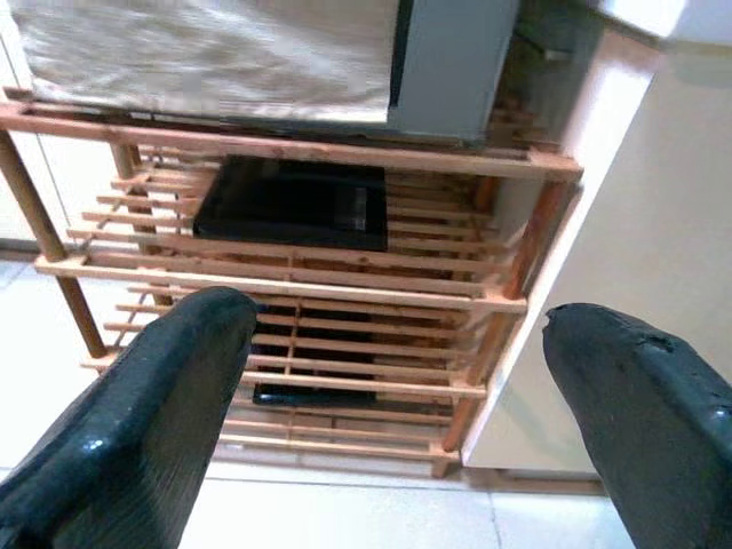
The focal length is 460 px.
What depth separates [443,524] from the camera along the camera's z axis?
2.547 feet

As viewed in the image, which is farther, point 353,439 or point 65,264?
point 353,439

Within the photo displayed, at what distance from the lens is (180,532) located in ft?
0.24

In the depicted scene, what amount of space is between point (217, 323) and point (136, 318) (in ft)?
2.65

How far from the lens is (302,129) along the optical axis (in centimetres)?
43.2

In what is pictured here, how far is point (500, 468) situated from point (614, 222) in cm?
55.4

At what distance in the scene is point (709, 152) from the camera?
40.4 cm

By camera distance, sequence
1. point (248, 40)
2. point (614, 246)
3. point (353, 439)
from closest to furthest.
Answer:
point (248, 40) → point (614, 246) → point (353, 439)

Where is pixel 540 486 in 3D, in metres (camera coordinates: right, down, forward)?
(0.319, 0.398, 0.845)

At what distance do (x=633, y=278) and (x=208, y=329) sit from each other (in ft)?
1.78

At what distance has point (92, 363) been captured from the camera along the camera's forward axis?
0.70 meters

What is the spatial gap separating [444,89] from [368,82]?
67 millimetres

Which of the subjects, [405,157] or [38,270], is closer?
[405,157]

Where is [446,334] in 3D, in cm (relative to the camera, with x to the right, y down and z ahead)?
(12.6, 10.2, 72.6)

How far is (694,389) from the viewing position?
6.4 centimetres

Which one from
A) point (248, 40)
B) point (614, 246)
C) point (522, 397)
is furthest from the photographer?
point (522, 397)

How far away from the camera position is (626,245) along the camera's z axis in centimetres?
47.9

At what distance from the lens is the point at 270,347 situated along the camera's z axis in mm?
793

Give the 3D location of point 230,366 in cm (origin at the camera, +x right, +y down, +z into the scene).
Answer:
(-2.6, 1.9, 9.0)

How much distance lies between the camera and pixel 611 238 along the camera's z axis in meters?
0.47

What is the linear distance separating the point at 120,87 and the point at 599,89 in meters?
0.43

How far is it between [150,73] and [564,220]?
41.7 cm
